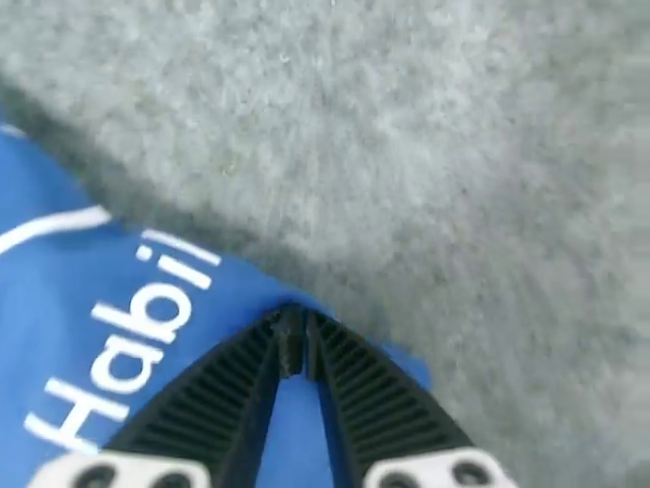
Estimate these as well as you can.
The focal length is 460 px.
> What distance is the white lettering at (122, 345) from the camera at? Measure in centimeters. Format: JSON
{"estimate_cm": 11.8}
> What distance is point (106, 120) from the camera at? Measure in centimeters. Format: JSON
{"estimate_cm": 11.5}
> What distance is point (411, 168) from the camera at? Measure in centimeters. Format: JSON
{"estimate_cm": 12.8}
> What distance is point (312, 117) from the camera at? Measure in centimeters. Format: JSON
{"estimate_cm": 12.1}
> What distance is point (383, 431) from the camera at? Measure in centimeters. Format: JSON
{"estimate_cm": 8.7}
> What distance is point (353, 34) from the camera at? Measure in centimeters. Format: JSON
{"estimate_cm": 11.7}
